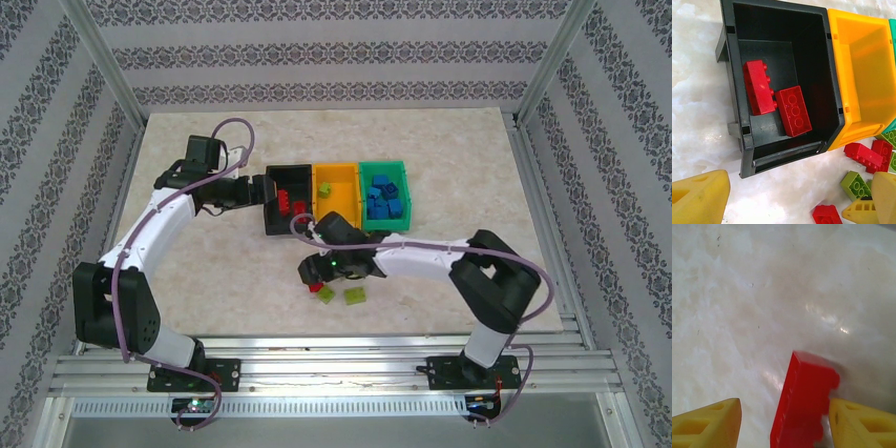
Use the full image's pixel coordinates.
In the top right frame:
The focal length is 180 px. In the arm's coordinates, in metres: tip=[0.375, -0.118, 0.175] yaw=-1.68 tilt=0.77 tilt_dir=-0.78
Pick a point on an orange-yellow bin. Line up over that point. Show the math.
Orange-yellow bin: pixel (839, 70)
Spot straight below the gripper: (748, 159)
Offset right in the picture ~ 0.098 m
Offset up in the picture ~ 0.100 m
Picture right, in the arm's axes = (cos(yaw), sin(yaw)) = (cos(-1.68), sin(-1.68)) = (-0.109, -0.994)
Picture up, in the arm's axes = (-sin(yaw), cos(yaw)) = (0.994, -0.109)
Move = offset right * picture right + offset up * picture up = 0.098 * (-0.109, -0.994) + 0.100 * (0.994, -0.109) = (0.089, -0.108) m
New position = tip + move = (0.375, -0.118) + (0.089, -0.108) = (0.464, -0.226) m
Distance to move = sqrt(0.089**2 + (-0.108)**2) = 0.140 m
Already lined up (within 0.02 m)? 0.140 >= 0.02, so no
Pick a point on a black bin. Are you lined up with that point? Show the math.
Black bin: pixel (739, 84)
Spot straight below the gripper: (748, 159)
Offset right in the picture ~ -0.015 m
Offset up in the picture ~ 0.068 m
Picture right, in the arm's axes = (cos(yaw), sin(yaw)) = (cos(-1.68), sin(-1.68)) = (-0.109, -0.994)
Picture up, in the arm's axes = (-sin(yaw), cos(yaw)) = (0.994, -0.109)
Move = offset right * picture right + offset up * picture up = -0.015 * (-0.109, -0.994) + 0.068 * (0.994, -0.109) = (0.069, 0.007) m
New position = tip + move = (0.375, -0.118) + (0.069, 0.007) = (0.444, -0.111) m
Distance to move = sqrt(0.069**2 + 0.007**2) = 0.069 m
Lined up (within 0.02 m)? 0.069 >= 0.02, so no
